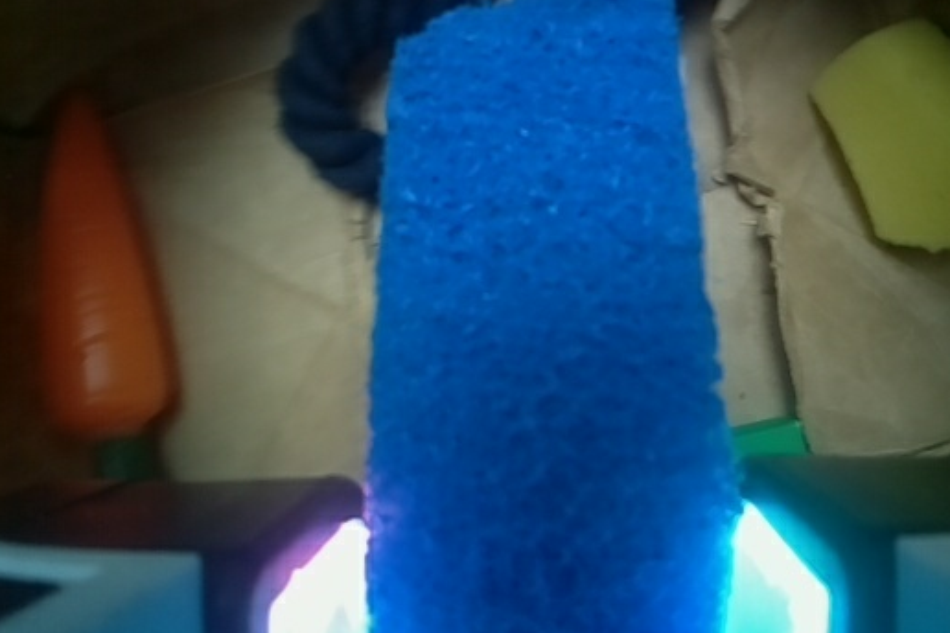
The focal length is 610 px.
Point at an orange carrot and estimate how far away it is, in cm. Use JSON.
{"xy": [94, 286], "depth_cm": 15.3}
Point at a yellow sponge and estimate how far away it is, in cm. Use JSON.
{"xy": [936, 140], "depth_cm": 13.2}
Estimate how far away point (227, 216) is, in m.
0.170
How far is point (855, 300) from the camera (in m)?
0.160
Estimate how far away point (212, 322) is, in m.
0.169
